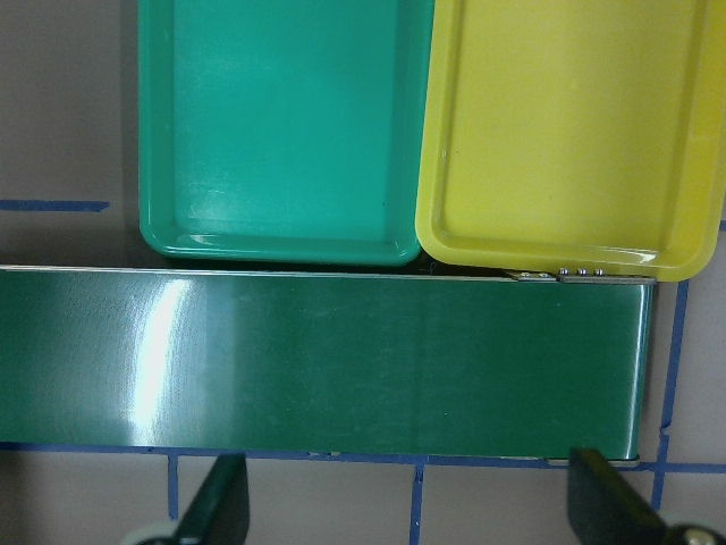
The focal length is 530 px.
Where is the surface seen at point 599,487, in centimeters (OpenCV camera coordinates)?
(5.5, 5.1, 12.4)

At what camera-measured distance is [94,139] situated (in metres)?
0.482

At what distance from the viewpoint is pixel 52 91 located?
0.477 m

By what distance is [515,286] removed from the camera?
424 millimetres

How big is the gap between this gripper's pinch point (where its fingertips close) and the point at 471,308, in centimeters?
27.9

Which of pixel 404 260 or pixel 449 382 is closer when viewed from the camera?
pixel 449 382

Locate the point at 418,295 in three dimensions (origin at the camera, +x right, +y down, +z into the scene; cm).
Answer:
(4.3, 1.9, 42.7)

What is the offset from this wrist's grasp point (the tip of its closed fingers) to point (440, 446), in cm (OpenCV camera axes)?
(5.1, 8.8, 28.2)

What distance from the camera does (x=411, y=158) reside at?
470 mm

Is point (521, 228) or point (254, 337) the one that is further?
point (521, 228)

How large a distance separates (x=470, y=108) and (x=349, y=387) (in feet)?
0.874

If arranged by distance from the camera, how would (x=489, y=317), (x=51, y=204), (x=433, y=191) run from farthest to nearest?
(x=51, y=204) > (x=433, y=191) > (x=489, y=317)

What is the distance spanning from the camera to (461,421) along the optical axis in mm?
439

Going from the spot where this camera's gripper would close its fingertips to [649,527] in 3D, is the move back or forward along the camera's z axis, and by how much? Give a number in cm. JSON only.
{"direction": "back", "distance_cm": 5.1}

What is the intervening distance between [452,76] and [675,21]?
20.2 centimetres

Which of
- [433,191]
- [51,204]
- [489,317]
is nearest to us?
[489,317]

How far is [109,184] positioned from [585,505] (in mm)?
480

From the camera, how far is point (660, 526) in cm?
11.1

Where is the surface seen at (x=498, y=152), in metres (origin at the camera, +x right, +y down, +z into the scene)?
(0.120, -0.108, 0.477)

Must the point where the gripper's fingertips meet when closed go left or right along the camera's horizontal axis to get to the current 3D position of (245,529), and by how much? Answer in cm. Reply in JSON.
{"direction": "left", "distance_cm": 4.5}

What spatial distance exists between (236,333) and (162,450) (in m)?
0.179

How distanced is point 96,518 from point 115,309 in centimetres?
25.0

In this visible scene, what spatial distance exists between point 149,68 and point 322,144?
6.32 inches

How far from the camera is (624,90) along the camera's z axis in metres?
0.468

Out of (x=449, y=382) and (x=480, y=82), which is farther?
(x=480, y=82)

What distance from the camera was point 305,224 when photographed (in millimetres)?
488

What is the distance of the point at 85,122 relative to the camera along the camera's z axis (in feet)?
1.575
